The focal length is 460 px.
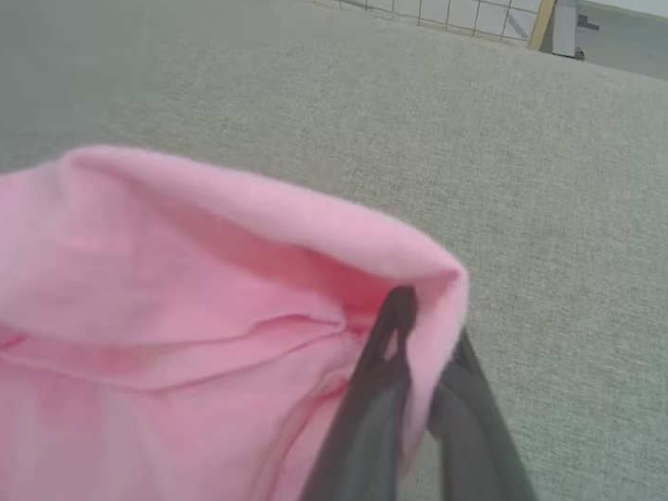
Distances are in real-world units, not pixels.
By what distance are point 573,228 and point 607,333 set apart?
0.178 feet

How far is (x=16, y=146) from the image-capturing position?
0.26 m

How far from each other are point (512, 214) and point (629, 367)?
8.5cm

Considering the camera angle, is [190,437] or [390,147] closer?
[190,437]

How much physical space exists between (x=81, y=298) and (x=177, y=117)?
120 mm

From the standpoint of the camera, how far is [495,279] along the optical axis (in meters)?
0.20

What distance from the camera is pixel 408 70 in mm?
284

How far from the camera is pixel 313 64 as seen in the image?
0.951ft

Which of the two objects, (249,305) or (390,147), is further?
(390,147)

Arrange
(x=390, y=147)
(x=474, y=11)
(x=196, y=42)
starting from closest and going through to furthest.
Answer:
(x=390, y=147), (x=196, y=42), (x=474, y=11)

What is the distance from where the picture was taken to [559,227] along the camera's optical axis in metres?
0.21

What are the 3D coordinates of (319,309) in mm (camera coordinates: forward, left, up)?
(175, 5, -22)

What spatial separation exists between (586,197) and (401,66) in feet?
0.46

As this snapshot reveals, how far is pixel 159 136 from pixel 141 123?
1.6 centimetres

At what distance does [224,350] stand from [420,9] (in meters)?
0.77

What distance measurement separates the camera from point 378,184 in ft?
0.75

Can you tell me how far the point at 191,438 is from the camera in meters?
0.17

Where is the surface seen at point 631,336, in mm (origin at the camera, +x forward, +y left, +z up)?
(178, -125, -36)

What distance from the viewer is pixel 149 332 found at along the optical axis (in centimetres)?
18.0

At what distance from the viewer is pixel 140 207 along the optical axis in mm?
182

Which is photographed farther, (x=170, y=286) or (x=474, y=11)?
(x=474, y=11)

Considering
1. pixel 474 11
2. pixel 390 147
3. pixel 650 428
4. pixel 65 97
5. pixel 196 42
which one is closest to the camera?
pixel 650 428

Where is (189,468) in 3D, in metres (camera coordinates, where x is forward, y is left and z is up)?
(0.160, 0.047, -0.072)
